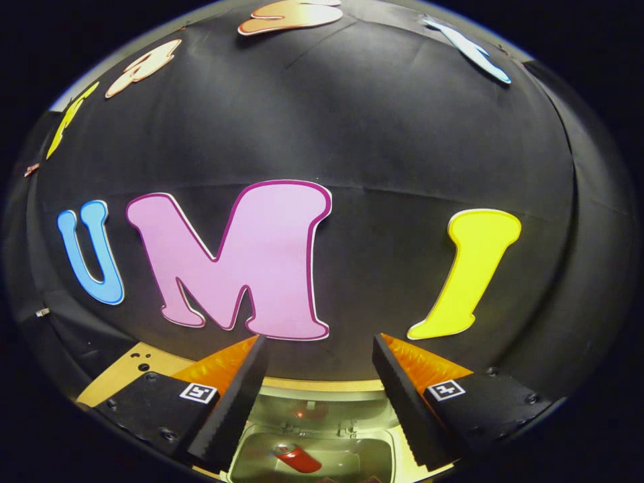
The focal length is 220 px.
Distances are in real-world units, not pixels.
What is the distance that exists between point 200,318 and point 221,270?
0.16 m

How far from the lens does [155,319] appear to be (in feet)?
1.23

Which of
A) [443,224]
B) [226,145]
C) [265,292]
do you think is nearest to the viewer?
[226,145]

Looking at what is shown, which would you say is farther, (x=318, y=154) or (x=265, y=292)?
(x=265, y=292)

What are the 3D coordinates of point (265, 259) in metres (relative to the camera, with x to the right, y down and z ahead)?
(-0.081, 0.029, 0.299)

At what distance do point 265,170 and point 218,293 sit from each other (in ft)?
0.78

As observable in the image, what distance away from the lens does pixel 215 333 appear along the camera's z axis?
1.225 feet

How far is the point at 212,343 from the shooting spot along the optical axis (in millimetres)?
394

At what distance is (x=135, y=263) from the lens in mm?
304

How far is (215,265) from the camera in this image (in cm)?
30.3

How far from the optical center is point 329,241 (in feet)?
0.95

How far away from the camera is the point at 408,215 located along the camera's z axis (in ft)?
0.89

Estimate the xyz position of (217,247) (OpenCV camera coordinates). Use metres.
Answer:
(-0.154, 0.010, 0.292)

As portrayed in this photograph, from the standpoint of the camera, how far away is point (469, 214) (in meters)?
0.26

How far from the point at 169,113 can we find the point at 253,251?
300mm

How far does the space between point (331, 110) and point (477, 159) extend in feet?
0.73

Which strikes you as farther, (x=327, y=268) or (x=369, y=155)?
(x=327, y=268)
